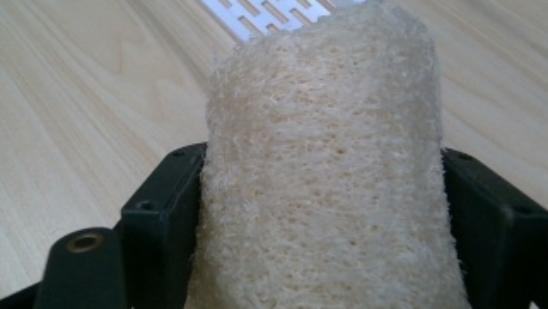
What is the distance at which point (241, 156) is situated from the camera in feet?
0.248

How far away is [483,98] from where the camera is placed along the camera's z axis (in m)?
0.198

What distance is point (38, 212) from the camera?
0.183 meters

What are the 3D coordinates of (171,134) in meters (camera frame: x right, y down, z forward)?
(-0.054, -0.011, 0.196)

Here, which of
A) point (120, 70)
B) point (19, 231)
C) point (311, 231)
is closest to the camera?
point (311, 231)

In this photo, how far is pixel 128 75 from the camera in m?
0.210

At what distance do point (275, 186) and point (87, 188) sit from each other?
14.9cm

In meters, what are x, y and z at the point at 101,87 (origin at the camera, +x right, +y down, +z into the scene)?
(-0.096, -0.037, 0.207)

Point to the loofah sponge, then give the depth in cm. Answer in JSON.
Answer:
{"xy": [320, 185], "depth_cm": 6.8}

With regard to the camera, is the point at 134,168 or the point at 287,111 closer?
the point at 287,111

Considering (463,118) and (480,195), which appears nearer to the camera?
(480,195)

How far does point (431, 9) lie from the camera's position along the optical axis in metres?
0.221

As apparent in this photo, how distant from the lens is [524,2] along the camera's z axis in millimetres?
221

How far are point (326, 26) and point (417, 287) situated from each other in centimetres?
5.4

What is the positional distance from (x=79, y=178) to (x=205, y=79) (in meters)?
0.083

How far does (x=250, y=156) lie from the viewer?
0.074 metres

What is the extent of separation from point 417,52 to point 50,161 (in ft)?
0.612

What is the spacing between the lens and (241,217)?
0.237 feet
